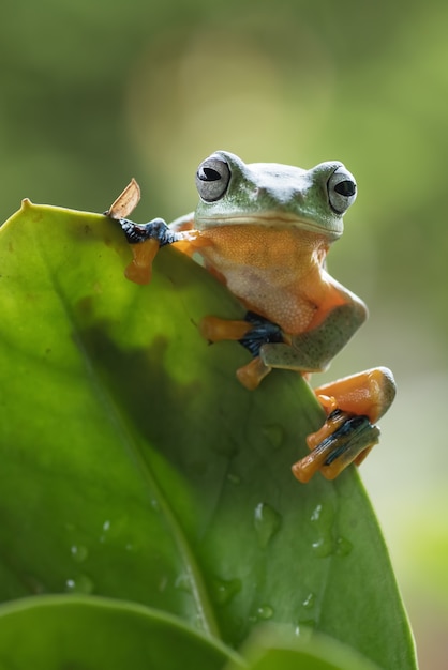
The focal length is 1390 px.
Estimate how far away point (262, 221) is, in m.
0.197
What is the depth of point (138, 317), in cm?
16.5
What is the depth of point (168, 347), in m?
0.166
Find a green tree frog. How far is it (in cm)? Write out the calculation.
Location: (281, 286)
Edges: (213, 154), (364, 456)
Size in pixels = sqrt((364 - 213)**2 + (456 - 154)**2) = 338 px
True size ~ 4.9 cm
Distance = focal length * true size / size in pixels = 1390 * 4.9 / 338 = 20.2 cm
